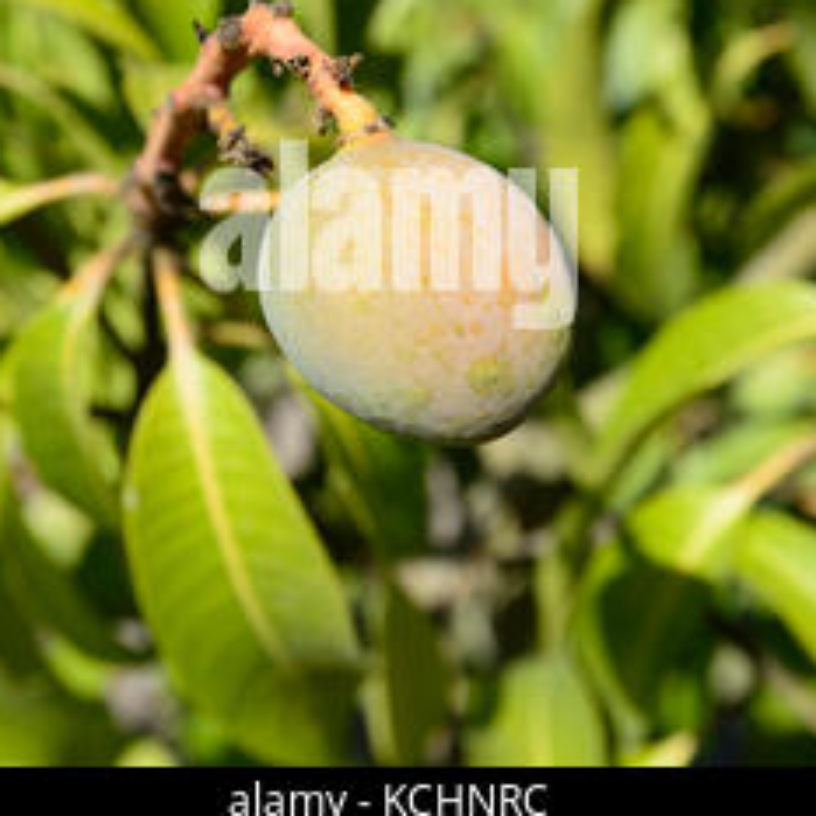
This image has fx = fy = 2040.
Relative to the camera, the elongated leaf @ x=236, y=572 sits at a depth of 541mm.
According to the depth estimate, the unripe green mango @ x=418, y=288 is 413mm from the camera.
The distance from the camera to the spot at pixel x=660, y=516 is 627mm.
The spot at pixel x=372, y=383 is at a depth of 418mm.
